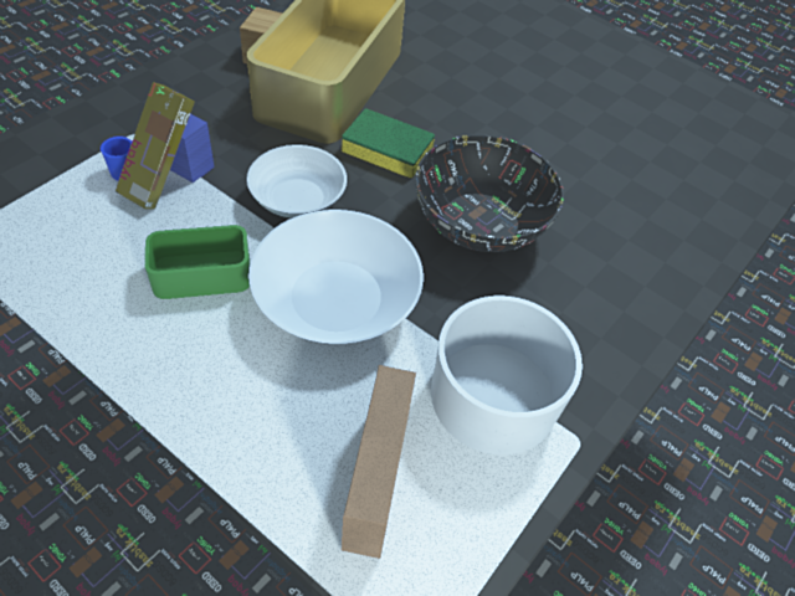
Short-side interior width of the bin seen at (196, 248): 5.0 centimetres
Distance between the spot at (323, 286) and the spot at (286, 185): 15.6 centimetres
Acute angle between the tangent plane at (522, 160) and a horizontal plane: 72°
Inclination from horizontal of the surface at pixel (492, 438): 88°
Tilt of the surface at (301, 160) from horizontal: 55°
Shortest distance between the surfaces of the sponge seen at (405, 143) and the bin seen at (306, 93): 1.2 centimetres
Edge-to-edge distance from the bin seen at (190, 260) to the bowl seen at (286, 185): 4.4 centimetres
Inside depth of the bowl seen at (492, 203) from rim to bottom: 5.8 centimetres
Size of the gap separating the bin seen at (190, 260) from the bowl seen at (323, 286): 0.5 centimetres
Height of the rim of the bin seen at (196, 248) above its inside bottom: 3.6 centimetres
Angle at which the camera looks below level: 52°
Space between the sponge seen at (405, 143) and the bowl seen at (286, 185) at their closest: 4.6 centimetres
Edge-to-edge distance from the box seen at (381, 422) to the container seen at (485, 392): 2.3 centimetres
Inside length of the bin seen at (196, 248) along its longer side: 9.2 centimetres
